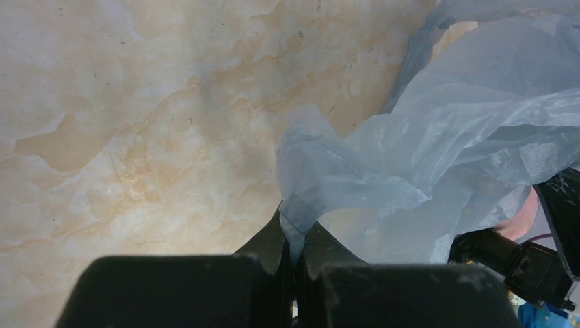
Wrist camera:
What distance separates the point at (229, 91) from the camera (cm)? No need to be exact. 20
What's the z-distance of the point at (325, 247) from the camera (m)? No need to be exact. 0.08
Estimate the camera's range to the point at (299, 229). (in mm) 99
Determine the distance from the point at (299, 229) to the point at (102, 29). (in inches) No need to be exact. 6
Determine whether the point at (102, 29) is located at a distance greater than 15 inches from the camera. No
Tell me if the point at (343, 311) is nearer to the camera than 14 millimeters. No
